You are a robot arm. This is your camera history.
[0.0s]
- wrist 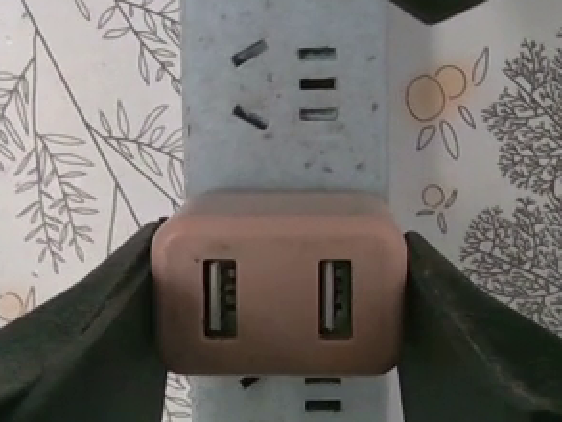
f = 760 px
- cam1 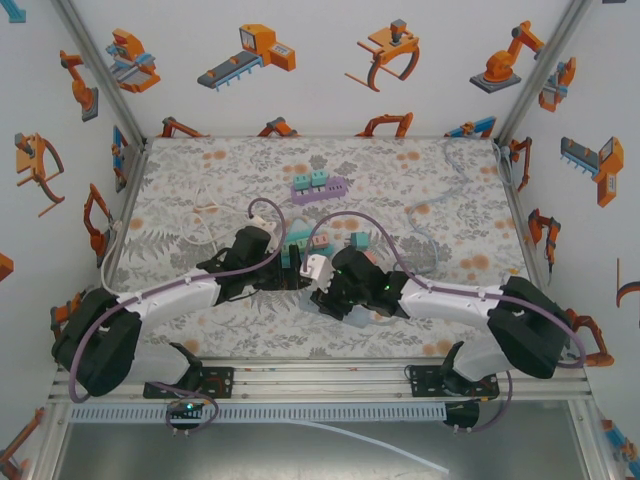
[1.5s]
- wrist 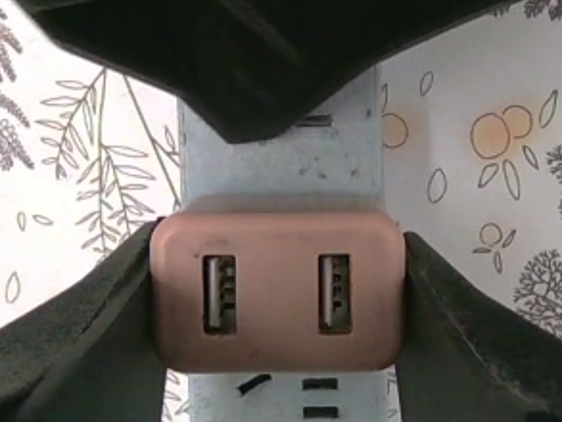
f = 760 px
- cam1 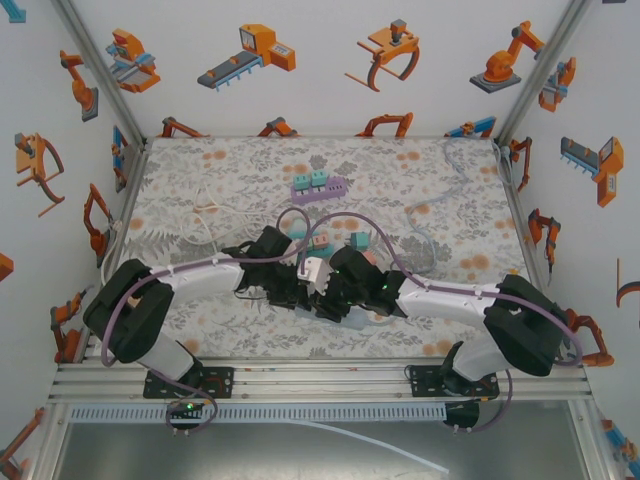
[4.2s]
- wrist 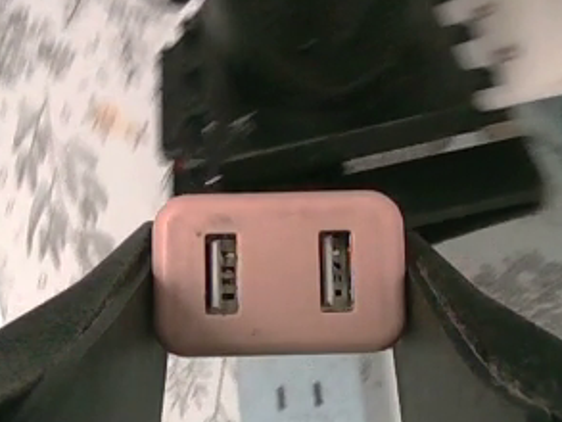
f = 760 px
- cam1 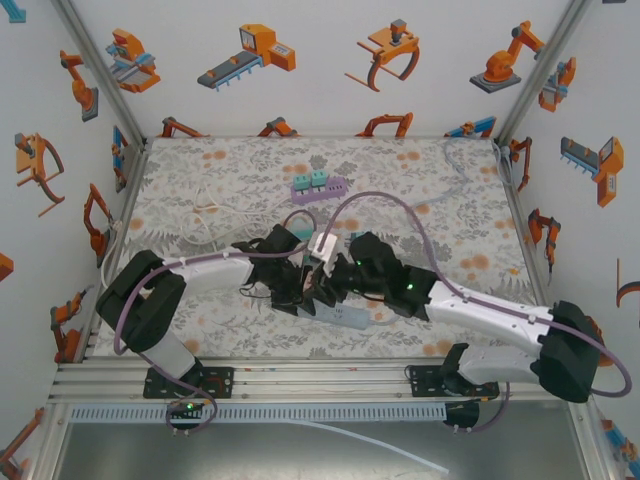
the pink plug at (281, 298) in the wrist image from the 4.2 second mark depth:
118 millimetres
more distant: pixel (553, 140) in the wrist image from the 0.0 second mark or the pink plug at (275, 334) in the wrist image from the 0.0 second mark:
Pixel (553, 140) in the wrist image from the 0.0 second mark
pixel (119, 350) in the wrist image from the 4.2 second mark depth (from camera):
99 millimetres
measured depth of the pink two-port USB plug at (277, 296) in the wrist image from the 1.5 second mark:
118 millimetres
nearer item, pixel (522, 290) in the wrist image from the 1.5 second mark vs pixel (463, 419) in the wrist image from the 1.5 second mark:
Pixel (463, 419) in the wrist image from the 1.5 second mark
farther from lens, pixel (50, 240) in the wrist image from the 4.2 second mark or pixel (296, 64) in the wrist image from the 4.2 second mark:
Pixel (50, 240) in the wrist image from the 4.2 second mark
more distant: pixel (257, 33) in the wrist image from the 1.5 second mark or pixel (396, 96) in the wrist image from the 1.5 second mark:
Pixel (396, 96) in the wrist image from the 1.5 second mark
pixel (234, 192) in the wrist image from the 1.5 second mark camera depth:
157 millimetres
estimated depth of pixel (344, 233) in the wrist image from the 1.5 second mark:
118 millimetres
